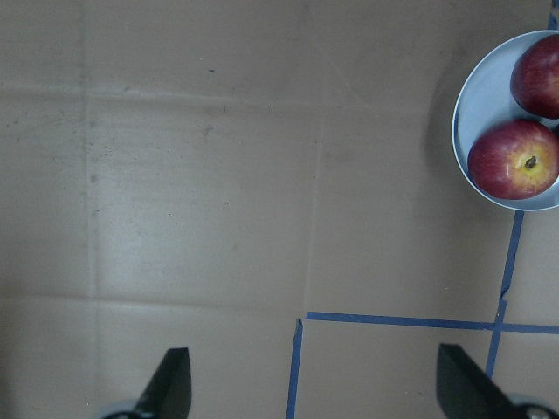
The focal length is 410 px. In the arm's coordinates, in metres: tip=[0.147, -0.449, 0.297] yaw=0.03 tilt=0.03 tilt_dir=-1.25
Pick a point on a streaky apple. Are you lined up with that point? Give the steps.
Streaky apple: at (513, 161)
Going straight down, the gripper lands at: (292, 227)
Error right in the picture ≈ 0.205 m
Error up in the picture ≈ 0.071 m
Picture right, in the arm's axes = (cos(yaw), sin(yaw)) = (cos(0.03), sin(0.03)) = (1.000, 0.030)
Picture up, in the arm's axes = (-sin(yaw), cos(yaw)) = (-0.030, 1.000)
Move = error right × picture right + error up × picture up = 0.205 × (1.000, 0.030) + 0.071 × (-0.030, 1.000) = (0.203, 0.077) m
Target = tip + move = (0.147, -0.449) + (0.203, 0.077) = (0.350, -0.372) m
Length of the move = √(0.203² + 0.077²) = 0.217 m
Lined up (within 0.02 m)? 0.217 ≥ 0.02, so no
